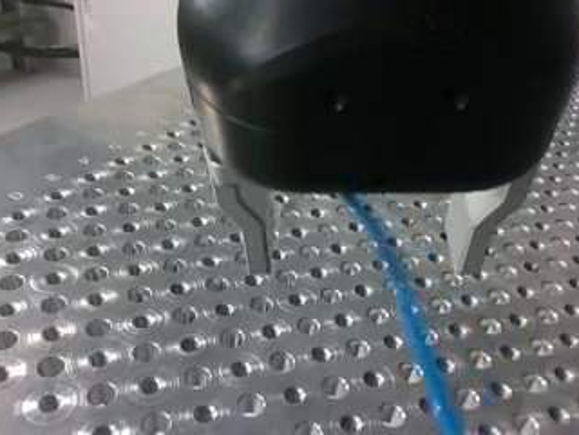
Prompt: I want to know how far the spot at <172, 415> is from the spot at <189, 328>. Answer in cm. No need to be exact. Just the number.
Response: 4

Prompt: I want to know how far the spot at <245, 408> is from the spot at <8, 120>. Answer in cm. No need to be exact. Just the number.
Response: 176

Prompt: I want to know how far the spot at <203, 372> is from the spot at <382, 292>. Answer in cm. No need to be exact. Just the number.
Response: 8

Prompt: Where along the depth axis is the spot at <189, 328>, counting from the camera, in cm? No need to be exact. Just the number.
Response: 19

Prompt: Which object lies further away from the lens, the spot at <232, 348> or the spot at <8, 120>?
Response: spot at <8, 120>

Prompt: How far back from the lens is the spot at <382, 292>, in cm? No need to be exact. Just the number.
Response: 22

